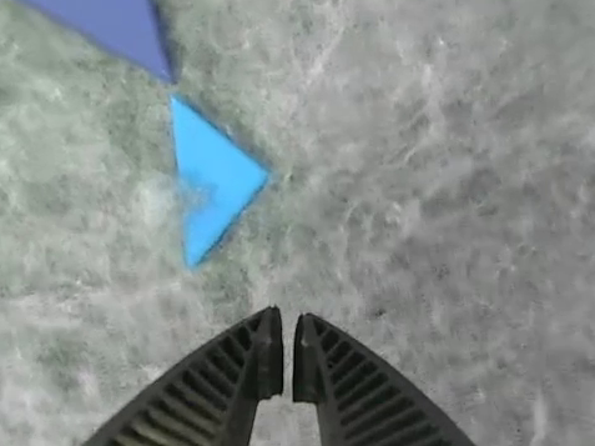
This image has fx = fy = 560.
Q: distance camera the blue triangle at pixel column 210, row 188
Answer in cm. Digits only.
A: 15.7
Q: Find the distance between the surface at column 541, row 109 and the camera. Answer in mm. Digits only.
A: 159
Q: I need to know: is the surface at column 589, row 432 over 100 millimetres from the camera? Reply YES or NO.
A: YES
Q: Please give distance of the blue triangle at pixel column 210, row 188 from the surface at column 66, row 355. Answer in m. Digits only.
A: 0.064
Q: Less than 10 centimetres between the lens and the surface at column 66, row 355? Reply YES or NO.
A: NO
